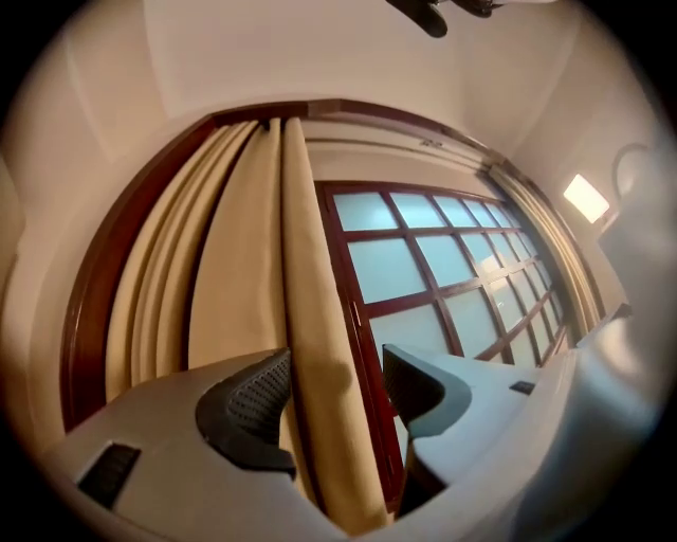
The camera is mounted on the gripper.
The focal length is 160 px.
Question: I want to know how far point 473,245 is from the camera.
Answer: Roughly 65.5 cm.

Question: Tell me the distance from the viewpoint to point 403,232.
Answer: It's about 60.6 cm away.

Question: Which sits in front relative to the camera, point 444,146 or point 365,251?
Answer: point 365,251

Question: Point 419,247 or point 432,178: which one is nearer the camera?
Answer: That's point 419,247.

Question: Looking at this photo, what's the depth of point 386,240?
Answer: Maybe 57.5 cm.

